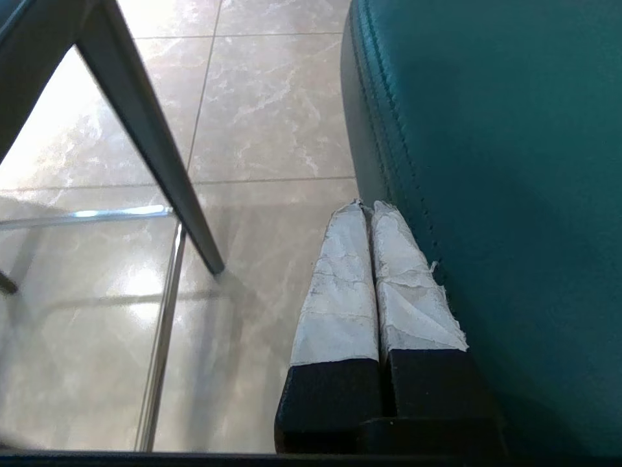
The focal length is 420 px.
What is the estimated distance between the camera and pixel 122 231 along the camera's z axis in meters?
0.90

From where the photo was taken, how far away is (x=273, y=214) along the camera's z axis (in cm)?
91.7

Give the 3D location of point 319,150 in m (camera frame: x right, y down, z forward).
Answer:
(0.019, -0.200, 1.020)

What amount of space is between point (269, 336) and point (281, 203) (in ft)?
1.01

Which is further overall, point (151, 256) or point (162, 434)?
point (151, 256)

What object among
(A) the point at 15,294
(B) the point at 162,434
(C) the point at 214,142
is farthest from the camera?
(C) the point at 214,142

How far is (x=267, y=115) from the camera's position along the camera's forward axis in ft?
3.61

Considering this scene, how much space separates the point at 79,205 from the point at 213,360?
0.49 metres

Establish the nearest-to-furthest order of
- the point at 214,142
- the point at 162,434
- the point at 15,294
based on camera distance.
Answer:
the point at 162,434 < the point at 15,294 < the point at 214,142

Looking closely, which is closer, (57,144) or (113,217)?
(113,217)

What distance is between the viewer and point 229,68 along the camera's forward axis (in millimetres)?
1226

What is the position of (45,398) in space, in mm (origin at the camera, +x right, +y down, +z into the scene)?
(-444, 275, 708)

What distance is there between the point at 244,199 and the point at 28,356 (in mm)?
496

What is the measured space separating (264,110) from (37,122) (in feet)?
1.92

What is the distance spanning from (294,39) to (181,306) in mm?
907

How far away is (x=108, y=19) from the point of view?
0.43 metres

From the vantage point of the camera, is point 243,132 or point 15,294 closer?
point 15,294

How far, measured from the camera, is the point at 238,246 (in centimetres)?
87.2

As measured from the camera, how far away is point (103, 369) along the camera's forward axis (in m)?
0.73

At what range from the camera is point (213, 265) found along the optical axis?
0.81 m

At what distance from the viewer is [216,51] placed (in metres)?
1.28

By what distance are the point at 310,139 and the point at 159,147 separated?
0.53 m

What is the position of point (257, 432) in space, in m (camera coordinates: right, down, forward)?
(-0.086, 0.316, 0.668)
